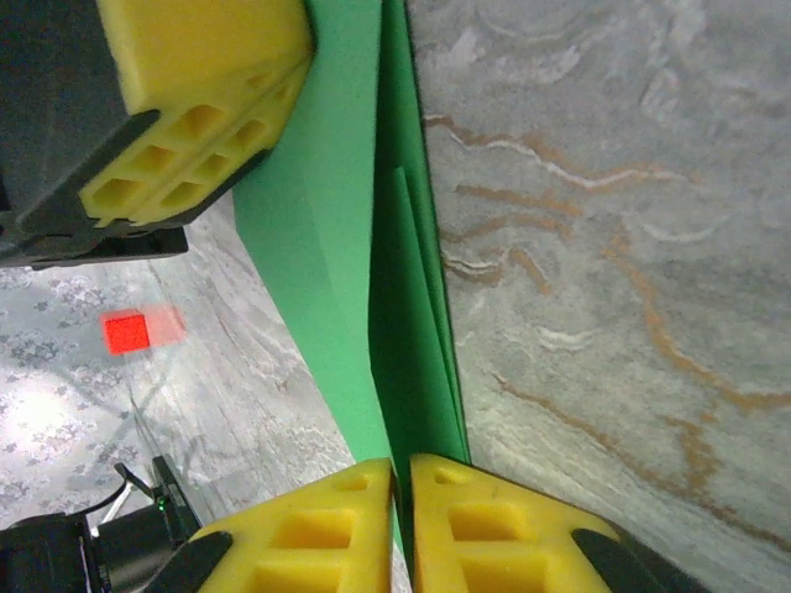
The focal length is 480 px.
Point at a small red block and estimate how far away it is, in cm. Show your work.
Position in the image: (125, 330)
Edges: (120, 311), (129, 350)
Apparent size = sqrt((129 - 120)**2 + (350 - 311)**2) = 40 px
True size ~ 3.5 cm
Depth = focal length * true size / apparent size = 480 * 3.5 / 40 = 42.0 cm
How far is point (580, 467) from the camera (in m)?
0.07
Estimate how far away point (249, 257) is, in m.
0.17
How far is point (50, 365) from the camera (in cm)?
62.6
